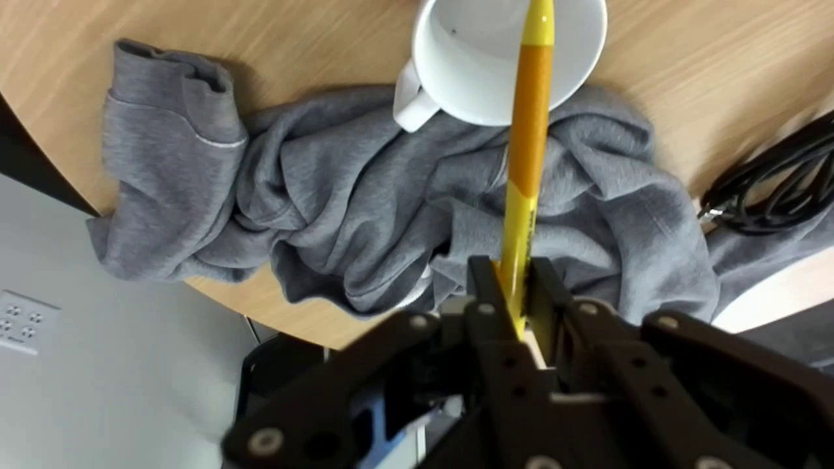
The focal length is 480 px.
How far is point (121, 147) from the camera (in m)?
0.350
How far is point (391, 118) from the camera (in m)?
0.321
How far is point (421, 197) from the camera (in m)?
0.362
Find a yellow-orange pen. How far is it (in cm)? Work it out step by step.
Position in the image: (529, 124)
Edges: (507, 169), (541, 172)
Size in the image = sqrt((541 - 507)^2 + (172 - 169)^2) = 34 px
True size ≈ 1.0 cm
Depth = focal length * true size / size in the image = 480 * 1.0 / 34 = 14.1 cm
